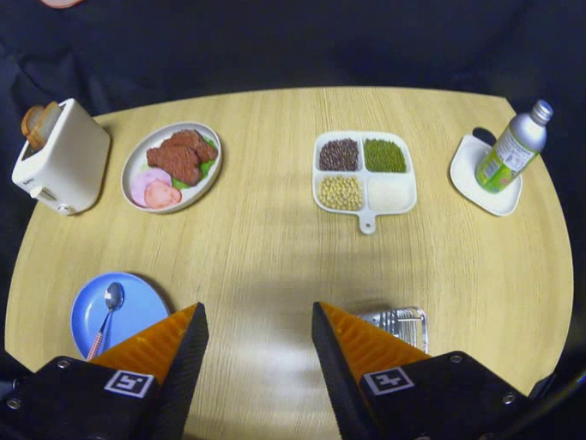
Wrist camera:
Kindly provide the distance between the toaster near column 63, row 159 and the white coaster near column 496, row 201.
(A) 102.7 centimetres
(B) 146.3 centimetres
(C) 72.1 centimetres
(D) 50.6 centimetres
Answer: C
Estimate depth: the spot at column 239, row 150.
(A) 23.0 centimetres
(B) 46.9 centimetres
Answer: B
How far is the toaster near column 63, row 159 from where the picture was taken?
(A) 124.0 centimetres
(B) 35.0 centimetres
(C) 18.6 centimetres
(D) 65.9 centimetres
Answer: B
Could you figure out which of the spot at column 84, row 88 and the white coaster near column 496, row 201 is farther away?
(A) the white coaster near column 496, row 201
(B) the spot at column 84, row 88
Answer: B
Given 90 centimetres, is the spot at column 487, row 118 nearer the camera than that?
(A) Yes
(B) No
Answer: A
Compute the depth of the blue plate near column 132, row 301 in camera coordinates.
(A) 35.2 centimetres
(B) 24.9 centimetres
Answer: A
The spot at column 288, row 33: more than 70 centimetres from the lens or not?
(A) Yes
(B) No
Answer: B
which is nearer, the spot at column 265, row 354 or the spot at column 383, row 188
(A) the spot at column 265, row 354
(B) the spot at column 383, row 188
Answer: A
